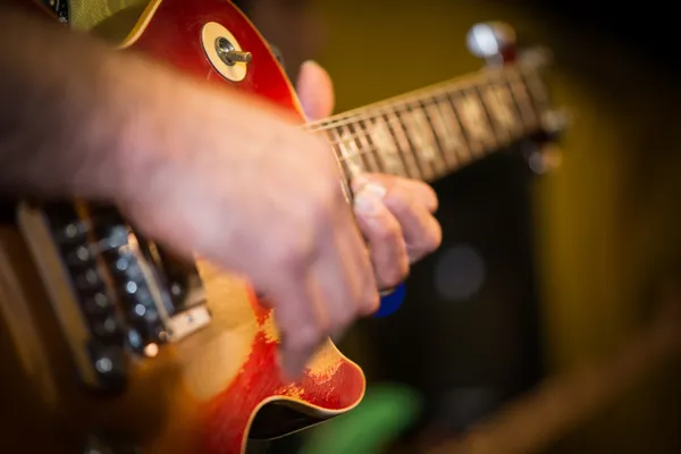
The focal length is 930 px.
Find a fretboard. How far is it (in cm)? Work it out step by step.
Pixel: (438, 125)
Edges: (336, 150), (545, 98)
Span in the image = √((545 − 336)² + (150 − 98)²) = 215 px
Physical span ≈ 22.0 cm
Distance from the camera = focal length × physical span / span in the image = 930 × 22.0 / 215 = 95.2 cm
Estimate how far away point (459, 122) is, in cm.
98.7
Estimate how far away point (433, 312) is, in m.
1.402
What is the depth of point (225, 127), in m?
0.568
